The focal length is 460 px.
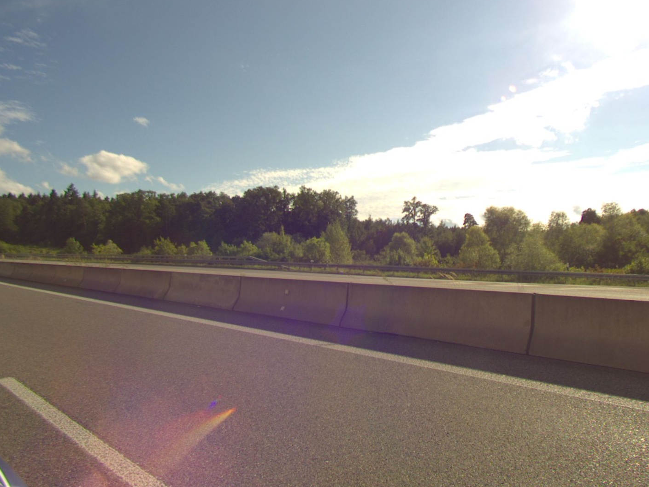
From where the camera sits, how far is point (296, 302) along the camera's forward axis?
31.5 feet

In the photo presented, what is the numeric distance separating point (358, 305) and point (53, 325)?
598 cm

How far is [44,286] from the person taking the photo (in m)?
20.2

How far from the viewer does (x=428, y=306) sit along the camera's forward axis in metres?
7.25

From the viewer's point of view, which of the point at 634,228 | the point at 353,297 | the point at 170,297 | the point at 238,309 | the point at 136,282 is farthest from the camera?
the point at 634,228

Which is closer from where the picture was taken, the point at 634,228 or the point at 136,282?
the point at 136,282

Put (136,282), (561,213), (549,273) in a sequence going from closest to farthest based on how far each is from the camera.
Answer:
(136,282), (549,273), (561,213)

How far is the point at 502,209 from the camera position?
44255 mm

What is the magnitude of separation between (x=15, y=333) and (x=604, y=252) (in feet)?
158

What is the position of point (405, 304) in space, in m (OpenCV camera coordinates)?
(1.36, 0.99, 7.59)

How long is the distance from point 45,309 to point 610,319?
12333 mm

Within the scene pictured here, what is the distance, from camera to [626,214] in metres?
51.0

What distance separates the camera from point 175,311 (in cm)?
1095

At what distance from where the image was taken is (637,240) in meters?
40.9

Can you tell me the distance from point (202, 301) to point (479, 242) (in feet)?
95.0

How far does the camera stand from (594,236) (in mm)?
55595

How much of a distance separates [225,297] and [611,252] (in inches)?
1799

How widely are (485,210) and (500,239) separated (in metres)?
3.43

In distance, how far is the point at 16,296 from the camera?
1595 centimetres

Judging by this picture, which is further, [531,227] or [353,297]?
[531,227]

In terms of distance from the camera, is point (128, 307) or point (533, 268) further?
point (533, 268)

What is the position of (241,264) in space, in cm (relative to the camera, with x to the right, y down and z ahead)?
(-795, 193, 4531)

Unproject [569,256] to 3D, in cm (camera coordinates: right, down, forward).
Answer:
(2656, 139, 4777)
